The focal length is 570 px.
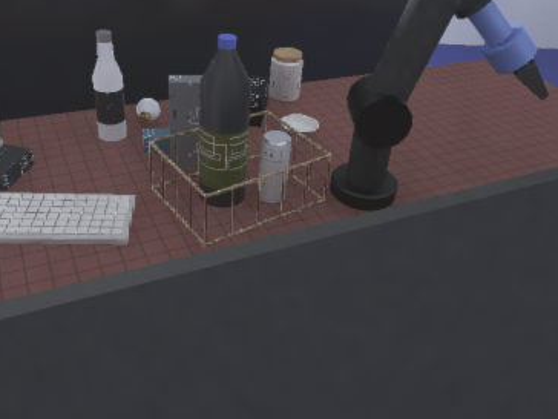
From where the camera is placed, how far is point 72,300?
0.450 m

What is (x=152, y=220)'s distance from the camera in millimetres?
1009

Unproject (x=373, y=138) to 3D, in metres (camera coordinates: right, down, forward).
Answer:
(0.167, -0.125, 1.004)

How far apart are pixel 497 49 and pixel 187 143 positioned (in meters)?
0.593

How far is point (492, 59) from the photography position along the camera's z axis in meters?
0.977

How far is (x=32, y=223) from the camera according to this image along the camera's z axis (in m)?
0.952

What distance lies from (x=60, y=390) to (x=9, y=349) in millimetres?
73

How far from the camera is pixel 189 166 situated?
1158 mm

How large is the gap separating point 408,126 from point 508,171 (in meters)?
0.386

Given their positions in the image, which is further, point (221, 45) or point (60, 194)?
point (60, 194)

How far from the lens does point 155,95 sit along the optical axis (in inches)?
68.91

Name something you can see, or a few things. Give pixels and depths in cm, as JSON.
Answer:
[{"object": "can", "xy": [273, 161], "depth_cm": 102.0}, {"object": "keyboard", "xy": [22, 218], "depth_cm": 95.8}, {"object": "bottle", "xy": [109, 91], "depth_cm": 115.2}]

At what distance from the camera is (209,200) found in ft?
3.457

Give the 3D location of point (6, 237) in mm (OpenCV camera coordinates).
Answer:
(-444, 45, 919)

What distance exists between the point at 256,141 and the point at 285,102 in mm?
225

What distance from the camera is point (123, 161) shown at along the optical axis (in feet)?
3.795
